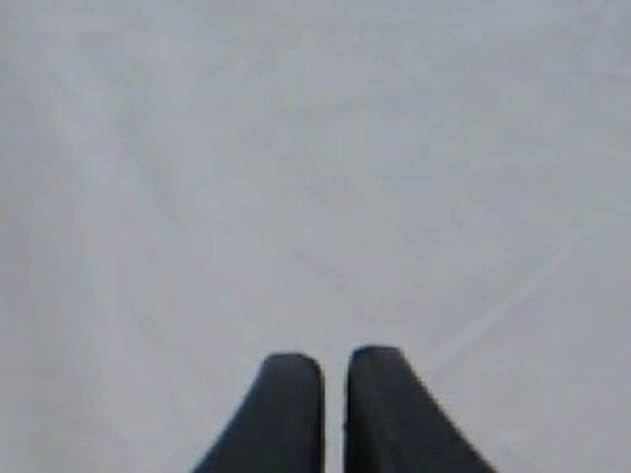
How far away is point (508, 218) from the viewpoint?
0.610m

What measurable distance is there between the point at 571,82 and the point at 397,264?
147 millimetres

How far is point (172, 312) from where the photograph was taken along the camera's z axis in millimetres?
652

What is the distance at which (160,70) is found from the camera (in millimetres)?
600

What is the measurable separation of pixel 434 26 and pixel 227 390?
0.868 feet

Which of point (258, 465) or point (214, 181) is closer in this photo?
point (258, 465)

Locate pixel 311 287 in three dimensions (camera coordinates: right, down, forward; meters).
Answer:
(-0.003, 0.032, 0.637)

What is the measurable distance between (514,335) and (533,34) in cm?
18.3

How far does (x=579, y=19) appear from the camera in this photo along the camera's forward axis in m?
0.570

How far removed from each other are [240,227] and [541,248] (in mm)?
181

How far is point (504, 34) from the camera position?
576 mm

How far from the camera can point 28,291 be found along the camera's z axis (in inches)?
25.84

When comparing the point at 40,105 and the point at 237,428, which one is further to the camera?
the point at 40,105

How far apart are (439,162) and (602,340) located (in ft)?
0.485

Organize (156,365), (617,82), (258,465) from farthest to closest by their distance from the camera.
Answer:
(156,365) → (617,82) → (258,465)

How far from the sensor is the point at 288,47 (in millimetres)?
590

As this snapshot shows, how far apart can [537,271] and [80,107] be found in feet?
0.949

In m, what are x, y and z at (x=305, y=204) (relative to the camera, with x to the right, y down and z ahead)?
(-0.006, -0.020, 0.620)

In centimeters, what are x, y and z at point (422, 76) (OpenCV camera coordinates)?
(6.1, -9.2, 58.8)

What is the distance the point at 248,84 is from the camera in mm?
599

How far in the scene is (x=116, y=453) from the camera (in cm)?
68.7

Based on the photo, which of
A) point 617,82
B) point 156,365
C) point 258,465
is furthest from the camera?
point 156,365

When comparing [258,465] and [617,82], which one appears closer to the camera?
[258,465]
